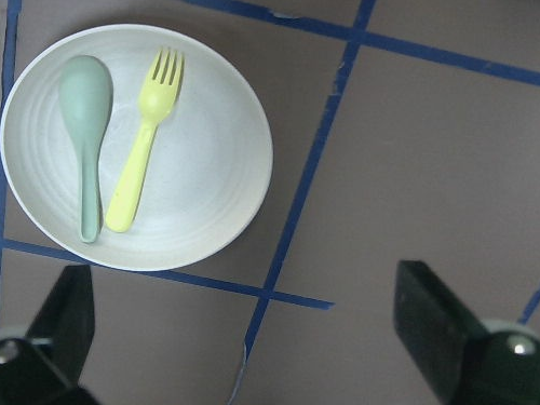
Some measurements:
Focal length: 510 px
(1) Forward distance along the approach axis, fingertips to the plate at pixel x=211, y=159?
Solution: 9.7 inches.
(2) What's the left/right, up/down, in/out move that gets the jaws onto the fork at pixel x=162, y=79?
Solution: Left 1.9 inches, up 1.9 inches, forward 8.6 inches.
(3) Is the plate at pixel x=211, y=159 to your left, gripper-wise?
Solution: Yes.
